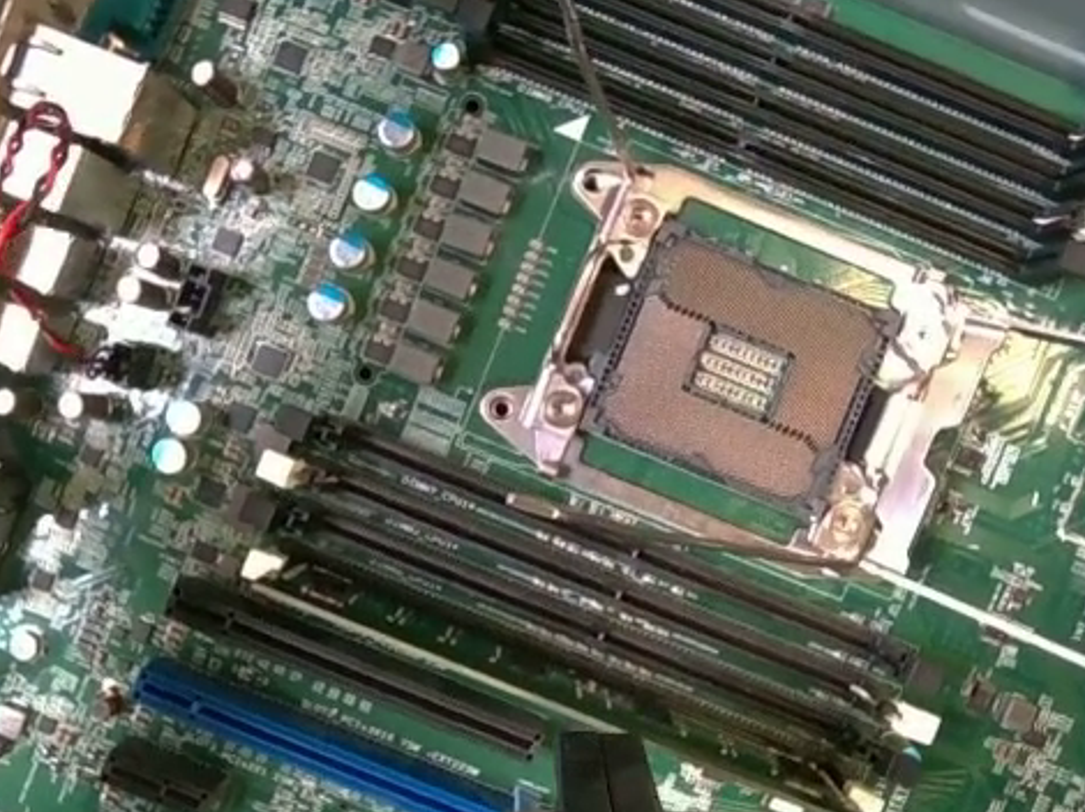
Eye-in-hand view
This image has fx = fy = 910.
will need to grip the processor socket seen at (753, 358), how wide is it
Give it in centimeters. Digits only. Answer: 8.7
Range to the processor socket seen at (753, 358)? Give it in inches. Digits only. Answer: 8.2
